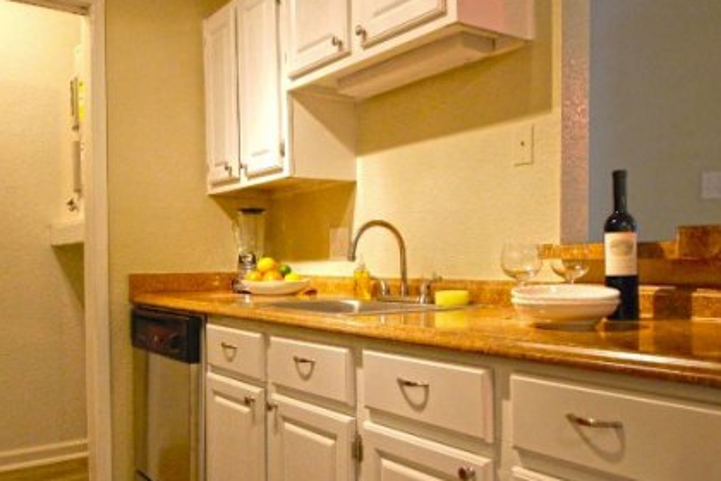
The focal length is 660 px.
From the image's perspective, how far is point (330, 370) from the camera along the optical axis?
1607 millimetres

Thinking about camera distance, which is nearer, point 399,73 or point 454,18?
point 454,18

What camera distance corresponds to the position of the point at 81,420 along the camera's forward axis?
364cm

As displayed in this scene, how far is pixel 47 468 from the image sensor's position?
11.3ft

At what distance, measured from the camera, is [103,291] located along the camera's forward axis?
9.20 feet

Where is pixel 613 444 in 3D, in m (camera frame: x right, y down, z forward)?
(0.38, 0.30, 0.96)

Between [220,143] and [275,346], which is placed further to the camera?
[220,143]

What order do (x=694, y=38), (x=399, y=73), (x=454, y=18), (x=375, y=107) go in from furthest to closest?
(x=694, y=38) → (x=375, y=107) → (x=399, y=73) → (x=454, y=18)

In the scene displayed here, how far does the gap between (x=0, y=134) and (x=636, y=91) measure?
329cm

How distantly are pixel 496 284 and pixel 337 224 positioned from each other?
98 cm

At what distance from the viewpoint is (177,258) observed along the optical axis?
3.02 m

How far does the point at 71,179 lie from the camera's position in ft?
11.8

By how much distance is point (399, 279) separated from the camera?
7.87ft

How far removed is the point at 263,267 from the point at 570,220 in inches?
54.5

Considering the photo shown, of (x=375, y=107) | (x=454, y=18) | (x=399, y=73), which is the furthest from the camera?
(x=375, y=107)

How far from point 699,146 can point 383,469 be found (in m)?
2.39

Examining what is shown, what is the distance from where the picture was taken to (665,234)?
319 cm

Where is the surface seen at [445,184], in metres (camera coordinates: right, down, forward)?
(0.29, -0.19, 2.23)

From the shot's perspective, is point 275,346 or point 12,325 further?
point 12,325

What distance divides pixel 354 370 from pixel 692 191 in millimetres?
2218

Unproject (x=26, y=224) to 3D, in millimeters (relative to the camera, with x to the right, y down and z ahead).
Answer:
(-1797, -84, 3583)

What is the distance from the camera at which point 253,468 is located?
1.93 meters

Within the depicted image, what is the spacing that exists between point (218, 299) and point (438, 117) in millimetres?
1046
